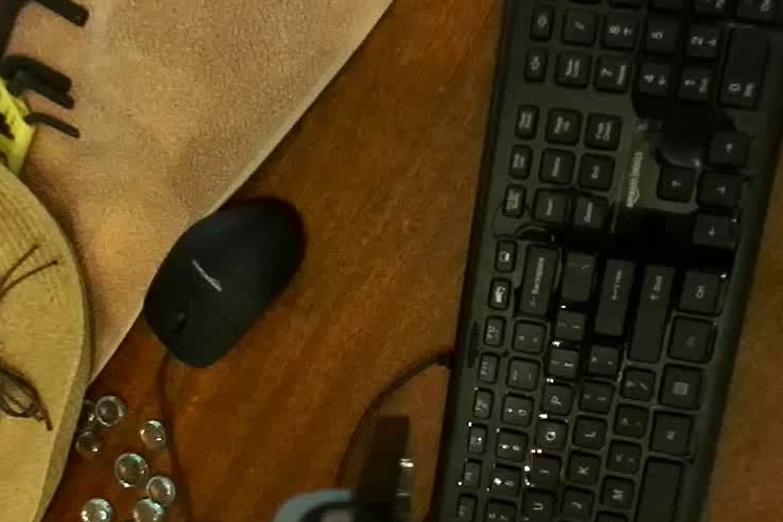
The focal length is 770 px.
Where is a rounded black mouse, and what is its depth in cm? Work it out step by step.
Pixel: (225, 282)
Endpoints: (161, 341), (289, 204)
Size in pixels = sqrt((289 - 161)^2 + (341 - 204)^2) = 187 px
Actual size ≈ 10.7 cm
Distance from the camera = focal length * actual size / size in pixels = 770 * 10.7 / 187 = 44.1 cm
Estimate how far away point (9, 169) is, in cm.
44.0
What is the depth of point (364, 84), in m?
0.404
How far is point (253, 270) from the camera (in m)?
0.412
